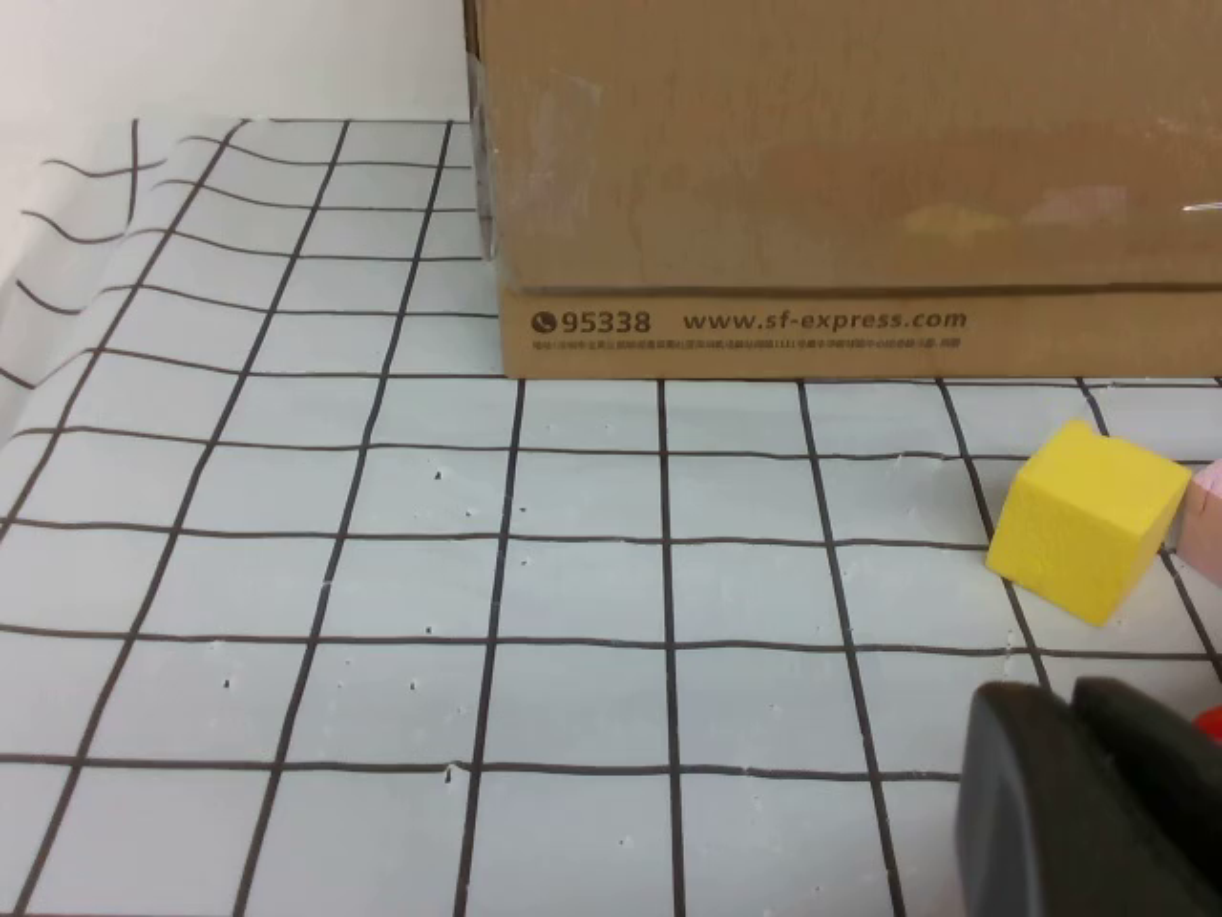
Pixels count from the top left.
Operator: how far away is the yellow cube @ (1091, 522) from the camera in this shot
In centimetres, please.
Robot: 32.5 centimeters.
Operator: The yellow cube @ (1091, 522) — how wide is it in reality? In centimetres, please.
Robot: 4.4 centimeters.
